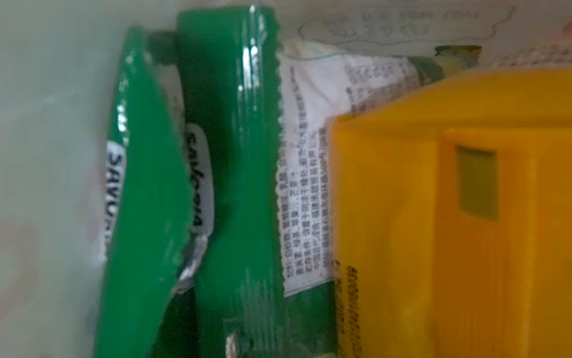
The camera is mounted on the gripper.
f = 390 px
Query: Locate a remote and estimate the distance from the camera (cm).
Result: I don't see the remote anywhere in the frame.
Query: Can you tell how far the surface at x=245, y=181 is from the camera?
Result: That's 9.1 centimetres.
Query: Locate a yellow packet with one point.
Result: x=568, y=241
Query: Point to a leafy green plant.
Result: This image doesn't seem to have a leafy green plant in it.
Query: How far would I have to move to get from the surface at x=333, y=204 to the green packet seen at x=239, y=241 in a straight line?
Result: Around 2.9 centimetres, point to point.
